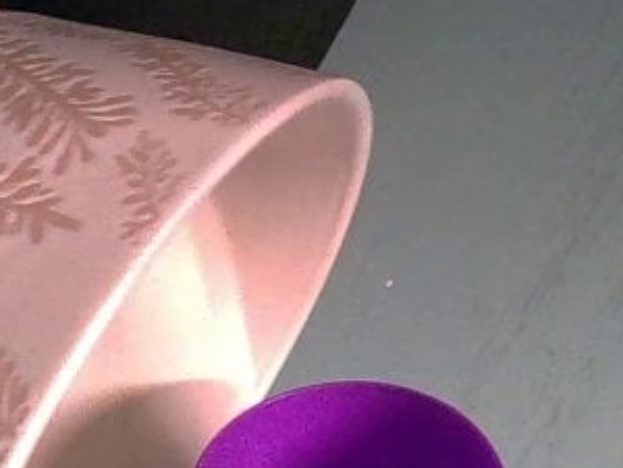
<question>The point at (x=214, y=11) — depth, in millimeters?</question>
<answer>256 millimeters</answer>
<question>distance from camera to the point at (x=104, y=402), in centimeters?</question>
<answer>21.6 centimeters</answer>
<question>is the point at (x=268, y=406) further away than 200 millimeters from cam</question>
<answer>no</answer>
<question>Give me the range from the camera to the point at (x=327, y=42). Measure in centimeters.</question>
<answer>36.1 centimeters</answer>
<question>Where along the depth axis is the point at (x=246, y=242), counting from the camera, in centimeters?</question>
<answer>21.6 centimeters</answer>
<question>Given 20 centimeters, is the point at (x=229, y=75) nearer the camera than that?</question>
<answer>yes</answer>
